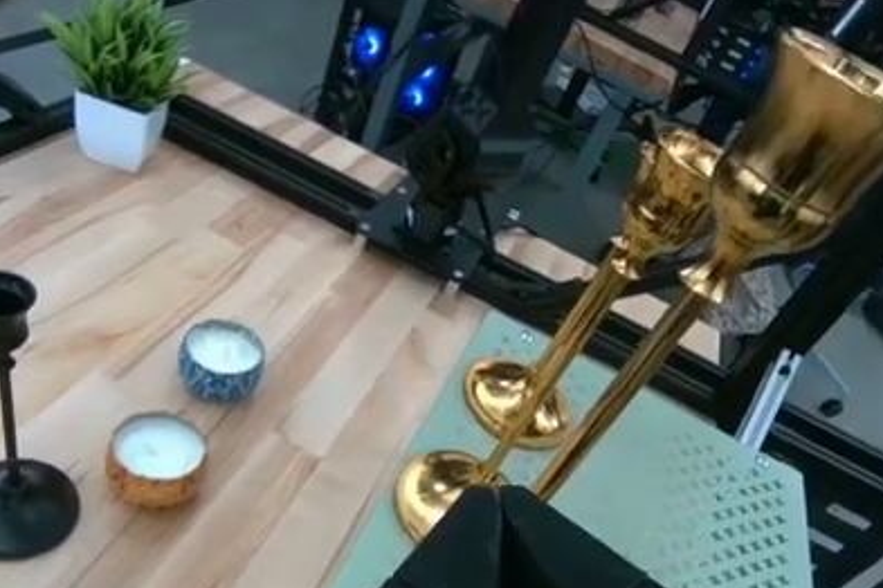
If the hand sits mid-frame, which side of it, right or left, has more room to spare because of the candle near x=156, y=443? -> right
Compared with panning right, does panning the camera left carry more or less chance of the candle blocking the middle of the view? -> more
